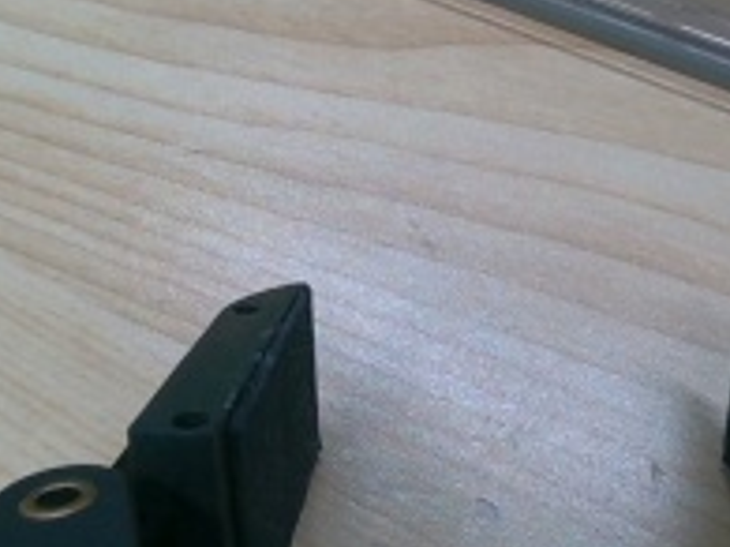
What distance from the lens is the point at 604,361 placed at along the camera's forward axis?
112 mm

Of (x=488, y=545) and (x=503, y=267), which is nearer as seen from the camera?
(x=488, y=545)

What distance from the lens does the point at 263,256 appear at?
0.126 meters

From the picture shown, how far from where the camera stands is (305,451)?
3.89 inches

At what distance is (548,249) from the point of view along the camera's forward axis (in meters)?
0.123

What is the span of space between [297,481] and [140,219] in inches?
2.39

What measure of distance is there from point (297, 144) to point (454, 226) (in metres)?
0.031

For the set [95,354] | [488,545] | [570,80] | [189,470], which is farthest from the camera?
[570,80]

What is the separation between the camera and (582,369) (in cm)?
11.2

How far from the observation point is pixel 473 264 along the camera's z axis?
0.122m

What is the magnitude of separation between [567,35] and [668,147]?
30 mm

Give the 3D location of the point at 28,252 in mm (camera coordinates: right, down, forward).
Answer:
(-51, -3, 131)

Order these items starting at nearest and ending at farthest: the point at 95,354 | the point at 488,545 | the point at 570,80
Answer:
the point at 488,545, the point at 95,354, the point at 570,80

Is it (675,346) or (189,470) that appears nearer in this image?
(189,470)

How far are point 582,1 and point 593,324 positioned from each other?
6.8cm

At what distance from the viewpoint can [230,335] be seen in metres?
0.085

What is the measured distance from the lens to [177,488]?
0.220 feet

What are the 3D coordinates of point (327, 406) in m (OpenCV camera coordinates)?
(-0.005, 0.019, 0.114)

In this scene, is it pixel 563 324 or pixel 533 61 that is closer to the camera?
pixel 563 324

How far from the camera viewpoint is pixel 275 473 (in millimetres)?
78

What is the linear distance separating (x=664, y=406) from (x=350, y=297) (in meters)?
0.048

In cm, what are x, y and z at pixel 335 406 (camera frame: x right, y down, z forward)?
(-0.4, 1.8, 11.2)
